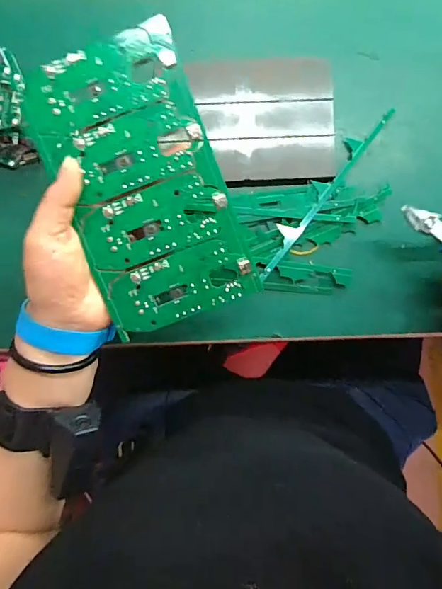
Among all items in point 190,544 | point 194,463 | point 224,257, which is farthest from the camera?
point 194,463

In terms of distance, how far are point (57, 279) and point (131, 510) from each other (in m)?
0.20

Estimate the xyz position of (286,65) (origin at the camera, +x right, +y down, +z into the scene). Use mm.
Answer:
(54, -190, 347)

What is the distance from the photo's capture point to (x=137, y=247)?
0.961 feet

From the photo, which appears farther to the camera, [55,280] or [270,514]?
[270,514]

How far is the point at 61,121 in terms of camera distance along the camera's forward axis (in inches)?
10.96

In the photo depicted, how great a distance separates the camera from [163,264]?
0.29 m

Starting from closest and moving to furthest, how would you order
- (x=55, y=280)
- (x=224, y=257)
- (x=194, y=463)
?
1. (x=55, y=280)
2. (x=224, y=257)
3. (x=194, y=463)

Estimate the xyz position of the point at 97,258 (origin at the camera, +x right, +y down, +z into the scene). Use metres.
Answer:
(-0.086, -0.025, 0.292)

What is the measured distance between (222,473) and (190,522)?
47mm

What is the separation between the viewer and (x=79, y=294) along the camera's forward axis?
0.939 ft

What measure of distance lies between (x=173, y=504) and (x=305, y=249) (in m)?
0.24

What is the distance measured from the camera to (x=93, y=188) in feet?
0.94

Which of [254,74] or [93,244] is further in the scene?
[254,74]

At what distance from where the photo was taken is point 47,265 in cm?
26.4

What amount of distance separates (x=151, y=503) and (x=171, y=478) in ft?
0.08

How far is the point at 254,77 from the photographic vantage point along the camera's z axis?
0.35m

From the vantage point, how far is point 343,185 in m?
0.36

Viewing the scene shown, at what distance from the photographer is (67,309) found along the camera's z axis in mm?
282

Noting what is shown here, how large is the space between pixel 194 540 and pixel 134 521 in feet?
0.16

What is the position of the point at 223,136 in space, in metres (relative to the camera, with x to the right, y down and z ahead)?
(0.002, -0.133, 0.351)

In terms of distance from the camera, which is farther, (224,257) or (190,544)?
(190,544)

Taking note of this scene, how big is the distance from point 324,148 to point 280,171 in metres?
0.04
